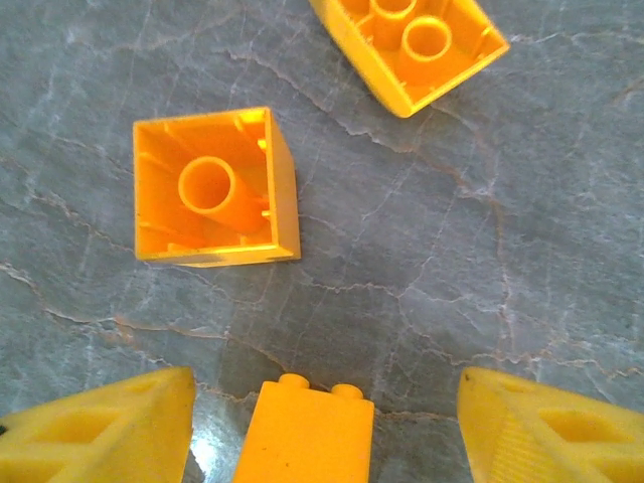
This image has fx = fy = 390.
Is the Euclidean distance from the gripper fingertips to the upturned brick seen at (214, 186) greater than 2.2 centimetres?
yes

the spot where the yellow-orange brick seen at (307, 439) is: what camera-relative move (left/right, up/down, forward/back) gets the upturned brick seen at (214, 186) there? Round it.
right by 2 centimetres, down by 6 centimetres and forward by 0 centimetres

